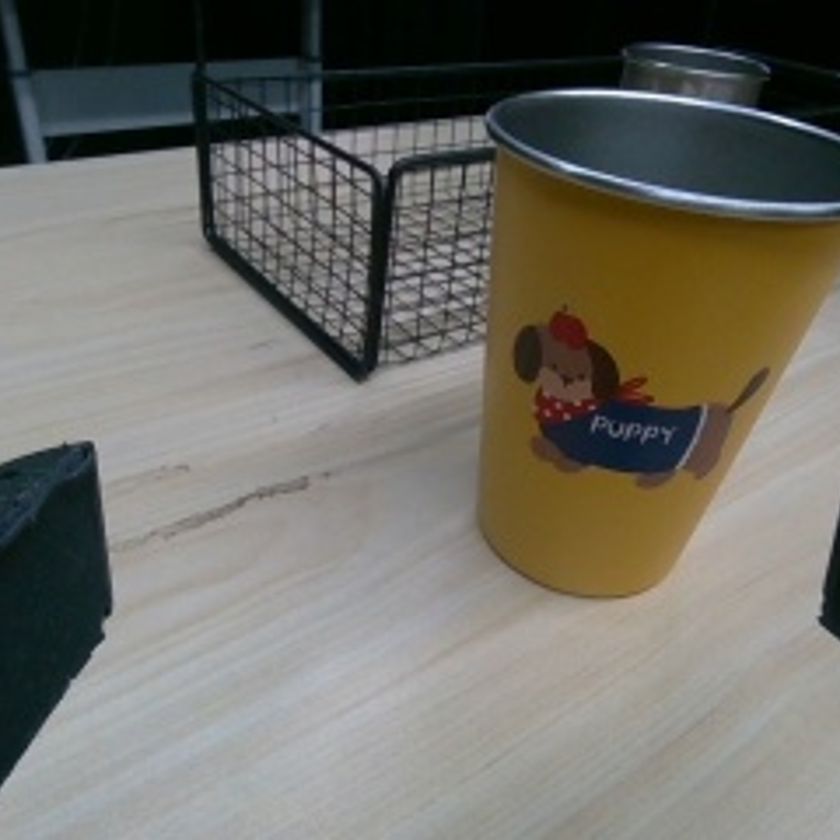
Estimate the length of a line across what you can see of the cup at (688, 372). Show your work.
Real size ≈ 11.8 cm
Edges: (684, 546), (696, 92)
Size in the image = √((696 - 684)² + (546 - 92)²) = 454 px
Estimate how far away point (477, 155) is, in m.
0.254
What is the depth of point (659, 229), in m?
0.135
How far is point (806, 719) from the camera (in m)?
0.179
